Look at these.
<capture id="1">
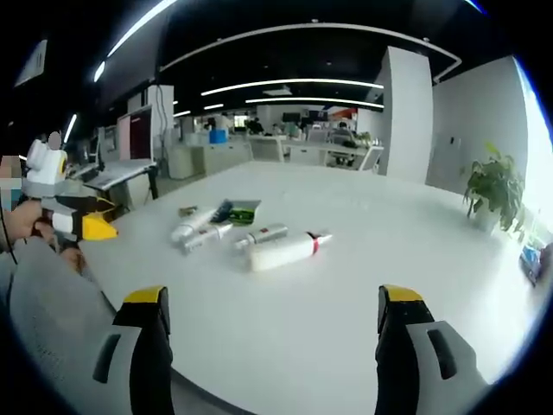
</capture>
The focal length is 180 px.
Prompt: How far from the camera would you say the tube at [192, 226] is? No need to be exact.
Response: I'd estimate 384 mm.

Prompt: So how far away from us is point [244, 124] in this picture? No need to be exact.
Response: Approximately 5184 mm.

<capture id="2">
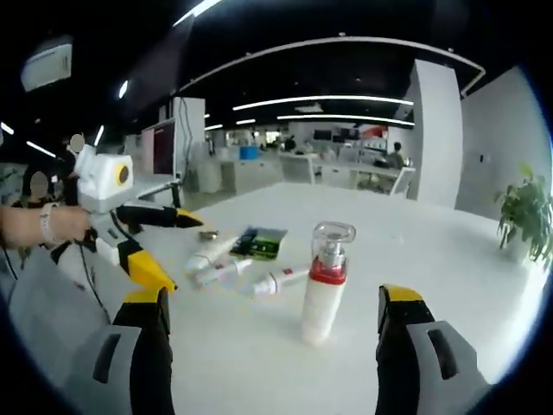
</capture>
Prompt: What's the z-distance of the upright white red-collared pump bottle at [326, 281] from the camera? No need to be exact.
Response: Approximately 156 mm.

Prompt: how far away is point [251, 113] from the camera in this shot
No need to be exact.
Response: That's 5188 mm.

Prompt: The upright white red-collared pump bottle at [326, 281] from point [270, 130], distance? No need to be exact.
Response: My estimate is 5726 mm.

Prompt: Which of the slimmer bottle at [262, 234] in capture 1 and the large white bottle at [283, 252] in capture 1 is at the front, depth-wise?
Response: The large white bottle, I think.

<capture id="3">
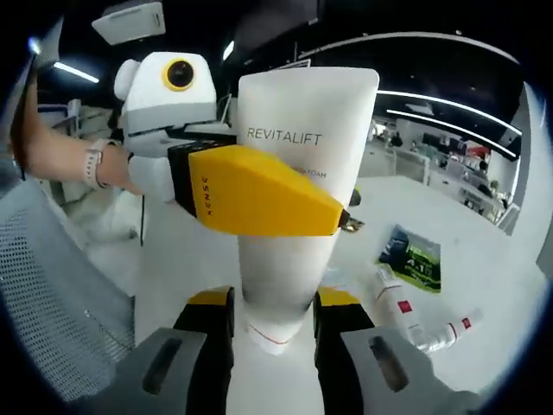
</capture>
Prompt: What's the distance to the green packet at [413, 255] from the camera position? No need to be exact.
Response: I'd say 233 mm.

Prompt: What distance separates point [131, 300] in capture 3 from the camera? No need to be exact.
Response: 141 mm, roughly.

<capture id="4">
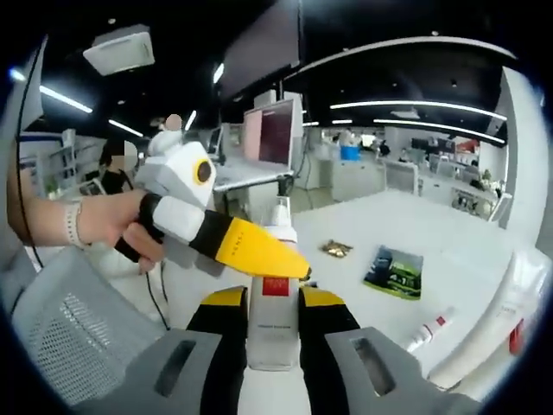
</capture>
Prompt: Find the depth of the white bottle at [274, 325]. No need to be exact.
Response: 86 mm or so.

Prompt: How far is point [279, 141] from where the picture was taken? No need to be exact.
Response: Somewhere near 586 mm.

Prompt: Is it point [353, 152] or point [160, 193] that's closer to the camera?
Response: It looks like point [160, 193] is nearer.

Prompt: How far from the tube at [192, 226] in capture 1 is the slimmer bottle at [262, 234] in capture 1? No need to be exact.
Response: About 163 mm, straight-line.

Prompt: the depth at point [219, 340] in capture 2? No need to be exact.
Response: Point [219, 340] in capture 2 sits about 199 mm away.

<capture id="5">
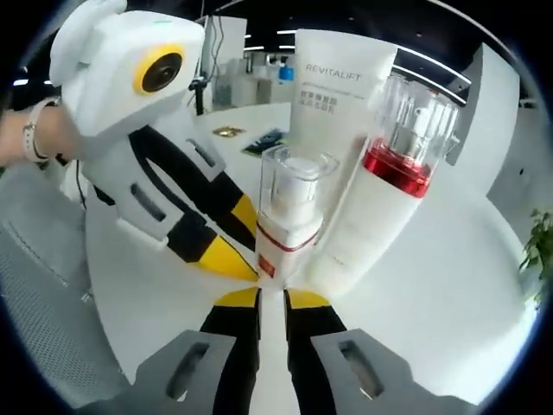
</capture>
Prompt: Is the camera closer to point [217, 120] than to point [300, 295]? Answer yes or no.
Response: No.

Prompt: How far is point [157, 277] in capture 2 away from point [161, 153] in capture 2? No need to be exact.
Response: ~693 mm

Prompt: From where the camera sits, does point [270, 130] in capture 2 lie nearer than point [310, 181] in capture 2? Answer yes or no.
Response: No.

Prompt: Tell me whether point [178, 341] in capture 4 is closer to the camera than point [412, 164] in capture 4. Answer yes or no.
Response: Yes.

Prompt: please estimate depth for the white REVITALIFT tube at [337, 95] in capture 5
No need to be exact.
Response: Maybe 81 mm.

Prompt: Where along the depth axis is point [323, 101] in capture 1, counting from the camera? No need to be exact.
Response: 4868 mm.

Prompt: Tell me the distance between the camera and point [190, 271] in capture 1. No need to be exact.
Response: Point [190, 271] in capture 1 sits about 291 mm away.

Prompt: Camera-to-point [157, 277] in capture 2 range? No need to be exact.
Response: Somewhere near 124 mm.

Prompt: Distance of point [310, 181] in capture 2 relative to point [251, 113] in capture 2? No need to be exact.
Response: 4288 mm or so.

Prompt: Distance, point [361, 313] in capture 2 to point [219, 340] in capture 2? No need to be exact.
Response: Looks like 220 mm.

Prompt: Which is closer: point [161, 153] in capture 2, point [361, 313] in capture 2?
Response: That would be point [361, 313] in capture 2.

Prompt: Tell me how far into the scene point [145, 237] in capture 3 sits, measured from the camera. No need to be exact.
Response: It's roughly 247 mm from the lens.

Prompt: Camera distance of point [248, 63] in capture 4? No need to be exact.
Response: The depth is 524 mm.

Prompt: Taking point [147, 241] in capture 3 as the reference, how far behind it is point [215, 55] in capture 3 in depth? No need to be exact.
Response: Depth difference is 1906 mm.

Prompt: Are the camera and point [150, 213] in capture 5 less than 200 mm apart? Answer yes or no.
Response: Yes.

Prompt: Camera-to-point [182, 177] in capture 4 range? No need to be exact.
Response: The camera is 151 mm from point [182, 177] in capture 4.

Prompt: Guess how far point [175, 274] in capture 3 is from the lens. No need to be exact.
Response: 191 mm from the camera.

